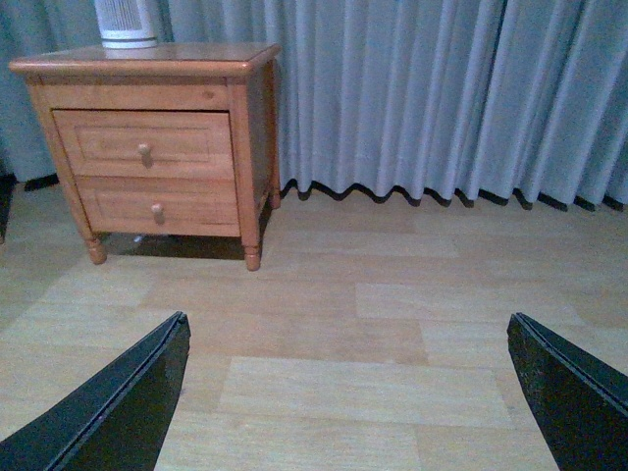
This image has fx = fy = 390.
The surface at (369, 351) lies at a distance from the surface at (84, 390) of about 0.754 m.
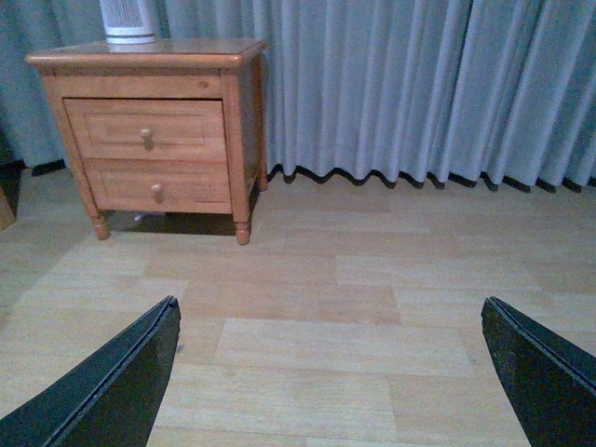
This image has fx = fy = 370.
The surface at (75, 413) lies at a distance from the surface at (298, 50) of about 1.244 m.
